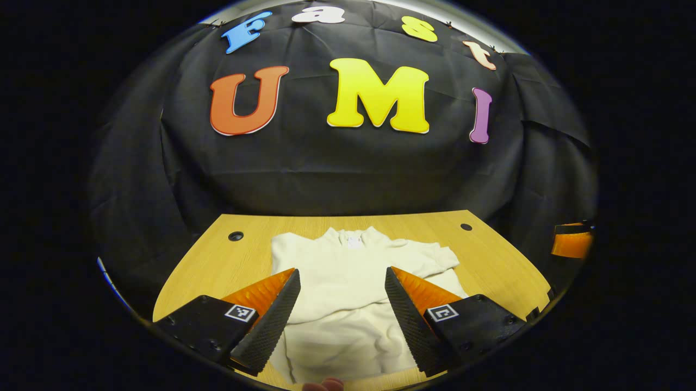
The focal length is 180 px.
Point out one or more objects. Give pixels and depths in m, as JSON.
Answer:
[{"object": "cream garment", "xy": [348, 293], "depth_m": 0.288}]

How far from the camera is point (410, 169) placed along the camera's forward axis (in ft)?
1.907

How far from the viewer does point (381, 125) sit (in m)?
0.503

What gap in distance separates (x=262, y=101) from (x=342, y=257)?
592 millimetres

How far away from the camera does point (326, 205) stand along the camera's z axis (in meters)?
0.619

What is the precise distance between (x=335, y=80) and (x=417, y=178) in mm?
482

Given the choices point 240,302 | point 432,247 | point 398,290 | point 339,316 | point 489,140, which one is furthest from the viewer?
point 489,140

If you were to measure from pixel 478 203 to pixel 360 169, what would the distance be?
2.113ft

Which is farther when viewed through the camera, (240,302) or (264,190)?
(264,190)

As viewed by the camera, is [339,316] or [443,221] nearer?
[339,316]

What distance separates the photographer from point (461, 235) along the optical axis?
495 mm

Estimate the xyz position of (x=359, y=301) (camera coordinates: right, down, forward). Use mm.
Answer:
(24, 214, 269)

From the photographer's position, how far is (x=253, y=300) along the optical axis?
0.267 feet

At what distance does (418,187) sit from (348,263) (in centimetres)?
42.2

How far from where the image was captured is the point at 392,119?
493 mm

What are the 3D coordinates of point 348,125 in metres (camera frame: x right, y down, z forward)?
(0.006, -0.261, 0.497)

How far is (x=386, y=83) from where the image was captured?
1.433ft

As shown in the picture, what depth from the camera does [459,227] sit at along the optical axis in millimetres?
549
